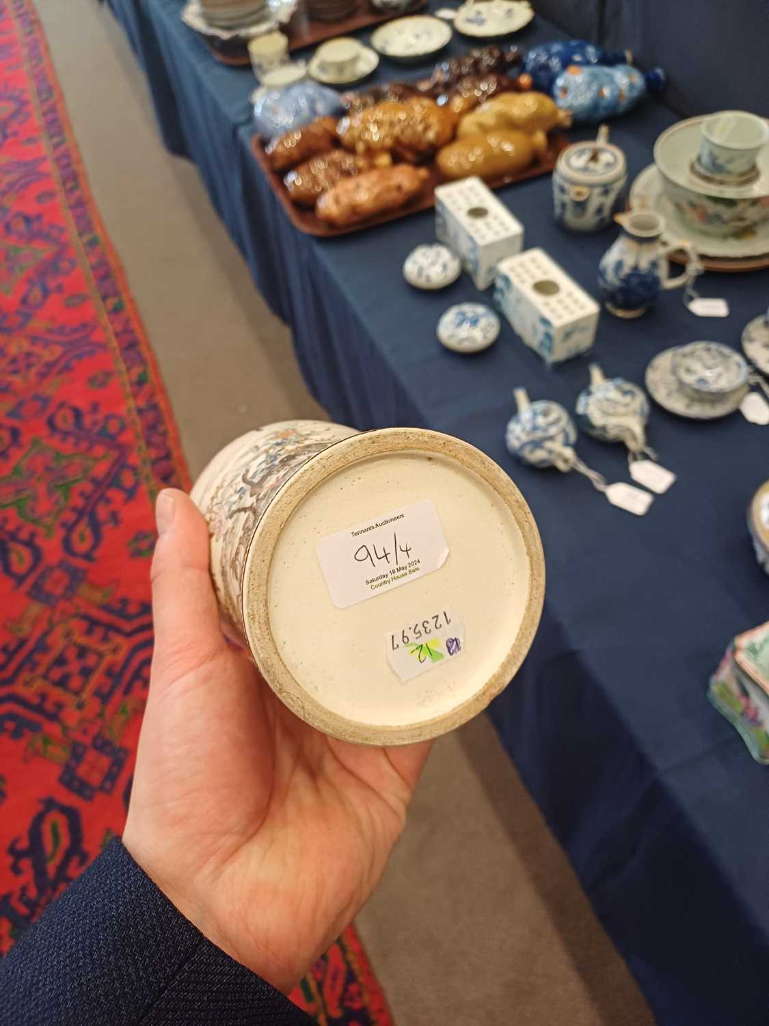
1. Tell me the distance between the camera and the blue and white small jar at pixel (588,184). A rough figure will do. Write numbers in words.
one hundred eleven centimetres
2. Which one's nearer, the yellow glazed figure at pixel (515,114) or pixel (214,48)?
the yellow glazed figure at pixel (515,114)
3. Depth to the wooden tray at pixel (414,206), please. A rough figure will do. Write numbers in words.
one hundred twenty-six centimetres
